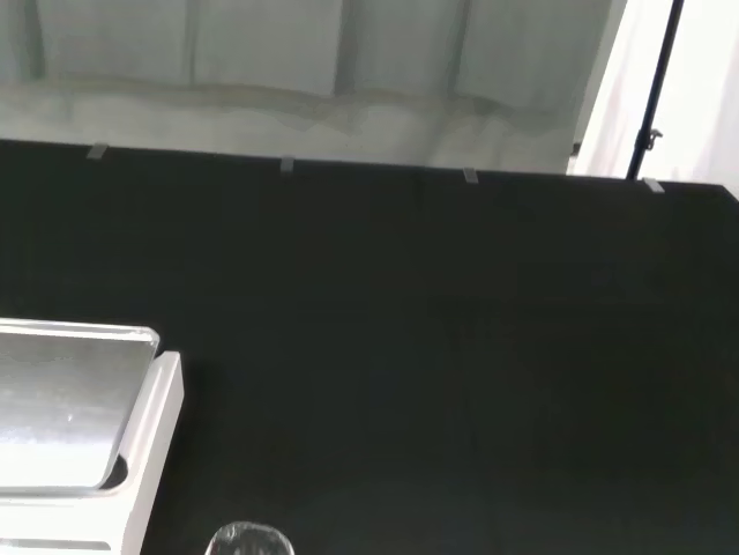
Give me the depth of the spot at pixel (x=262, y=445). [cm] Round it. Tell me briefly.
Around 58 cm.

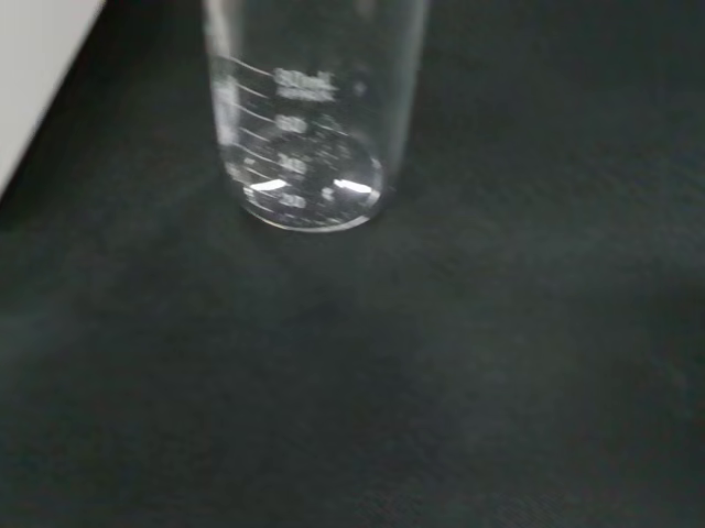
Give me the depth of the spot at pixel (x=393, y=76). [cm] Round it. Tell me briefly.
Around 15 cm.

